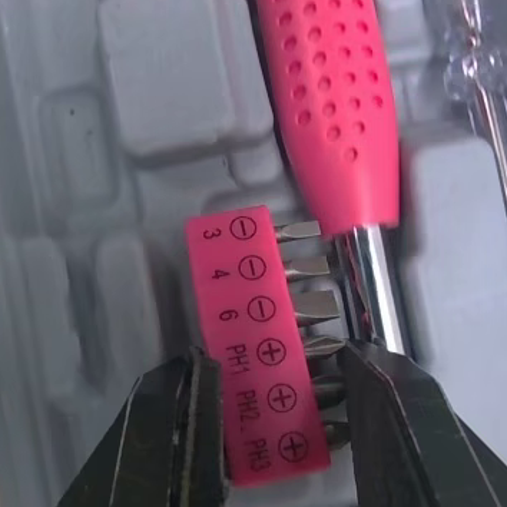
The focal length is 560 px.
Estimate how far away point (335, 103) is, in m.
0.100
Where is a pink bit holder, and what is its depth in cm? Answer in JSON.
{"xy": [255, 345], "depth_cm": 9.3}
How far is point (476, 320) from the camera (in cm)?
10.3
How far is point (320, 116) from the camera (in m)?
0.101
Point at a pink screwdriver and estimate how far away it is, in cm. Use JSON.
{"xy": [330, 88], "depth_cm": 10.0}
